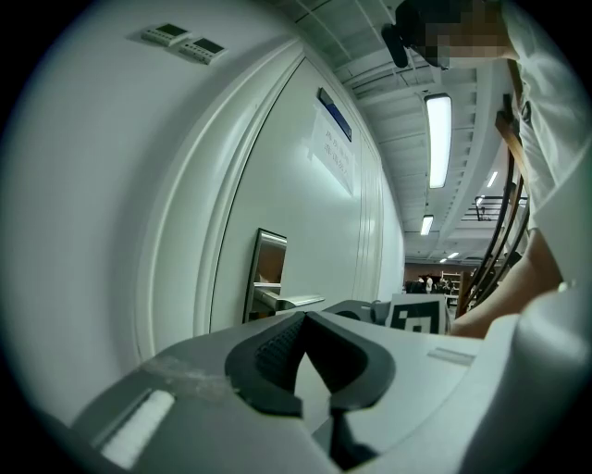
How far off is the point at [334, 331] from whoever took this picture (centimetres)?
7.0 cm
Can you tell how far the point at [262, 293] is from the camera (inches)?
9.5 in
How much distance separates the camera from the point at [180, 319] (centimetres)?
14.4 cm
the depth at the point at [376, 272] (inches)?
33.2 in
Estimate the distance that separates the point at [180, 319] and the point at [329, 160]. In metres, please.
0.564 m
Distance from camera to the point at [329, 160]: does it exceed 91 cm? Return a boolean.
false
